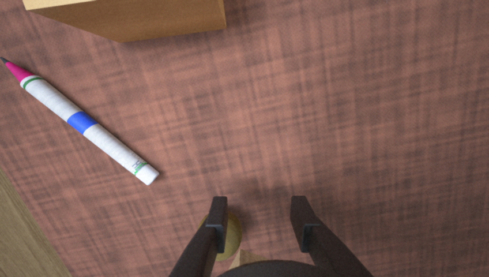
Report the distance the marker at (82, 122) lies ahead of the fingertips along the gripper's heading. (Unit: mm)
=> 30
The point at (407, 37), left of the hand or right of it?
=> right
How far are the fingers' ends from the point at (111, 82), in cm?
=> 15.3
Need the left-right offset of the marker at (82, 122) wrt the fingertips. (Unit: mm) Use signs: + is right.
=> -138
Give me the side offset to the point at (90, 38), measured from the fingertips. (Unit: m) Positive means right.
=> -0.127
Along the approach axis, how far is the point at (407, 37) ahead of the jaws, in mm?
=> 41
